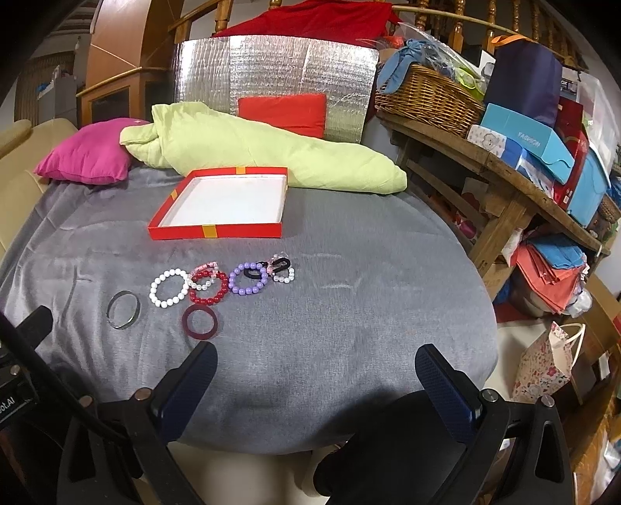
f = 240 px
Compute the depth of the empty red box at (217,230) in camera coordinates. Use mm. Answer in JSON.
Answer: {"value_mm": 386}
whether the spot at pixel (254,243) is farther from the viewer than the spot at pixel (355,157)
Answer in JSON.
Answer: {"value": false}
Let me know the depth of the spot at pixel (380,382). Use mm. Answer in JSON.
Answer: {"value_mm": 272}
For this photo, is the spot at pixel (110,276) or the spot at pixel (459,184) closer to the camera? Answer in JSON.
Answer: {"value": "spot at pixel (110,276)"}
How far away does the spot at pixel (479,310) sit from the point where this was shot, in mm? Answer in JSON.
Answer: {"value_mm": 374}
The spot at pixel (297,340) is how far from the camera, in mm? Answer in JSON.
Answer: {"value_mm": 283}
